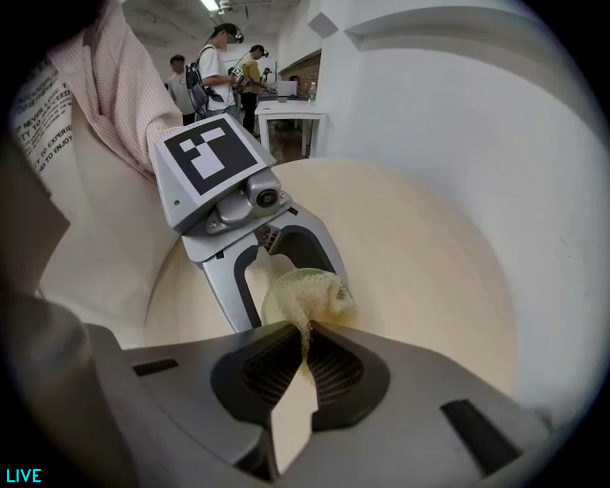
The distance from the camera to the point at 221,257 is 3.6 inches.
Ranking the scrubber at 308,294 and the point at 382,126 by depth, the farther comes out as the point at 382,126.
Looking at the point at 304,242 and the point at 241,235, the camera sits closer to the point at 241,235.
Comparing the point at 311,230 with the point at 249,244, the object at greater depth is the point at 311,230.
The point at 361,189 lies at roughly 13.4 inches from the camera.
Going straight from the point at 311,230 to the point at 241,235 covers 2.4 inches.
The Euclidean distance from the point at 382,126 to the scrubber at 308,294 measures 37.6 inches.
